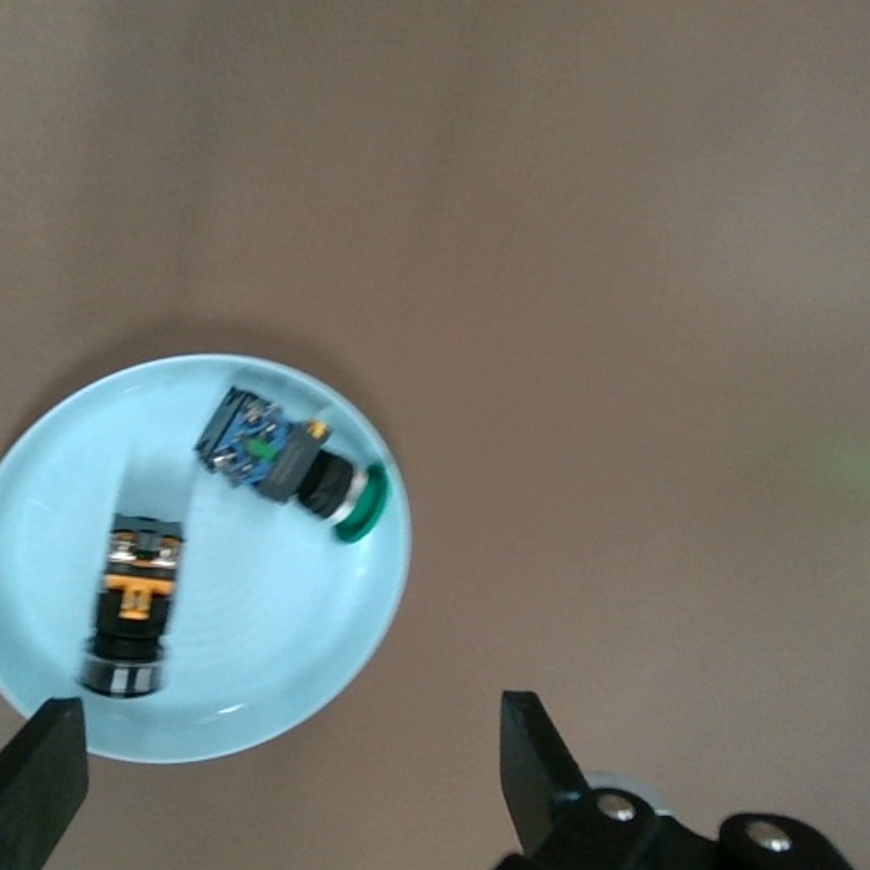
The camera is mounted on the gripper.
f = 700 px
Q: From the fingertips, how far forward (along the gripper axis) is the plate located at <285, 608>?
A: 6.6 inches
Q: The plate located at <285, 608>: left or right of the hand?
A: left
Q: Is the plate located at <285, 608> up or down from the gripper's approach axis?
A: down
